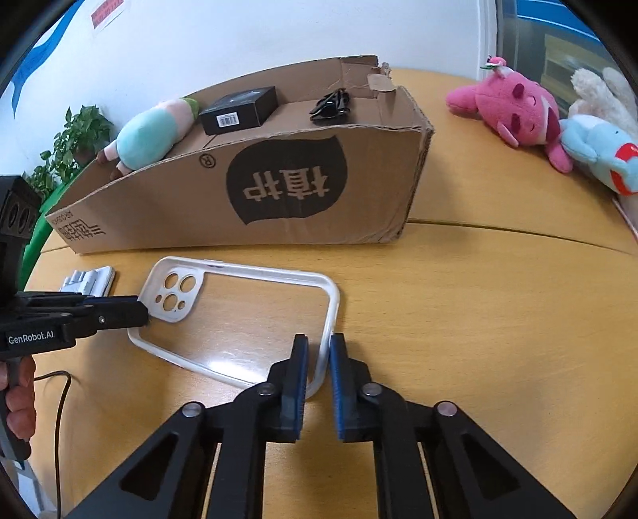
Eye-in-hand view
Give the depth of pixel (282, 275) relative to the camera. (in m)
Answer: 0.159 m.
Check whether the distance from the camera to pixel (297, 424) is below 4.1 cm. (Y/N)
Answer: N.
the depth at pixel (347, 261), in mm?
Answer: 161 mm.
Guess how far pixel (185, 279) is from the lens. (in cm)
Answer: 17.2 cm.
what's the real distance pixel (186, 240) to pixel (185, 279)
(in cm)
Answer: 3.2 cm.
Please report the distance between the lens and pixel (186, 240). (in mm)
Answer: 177 mm.
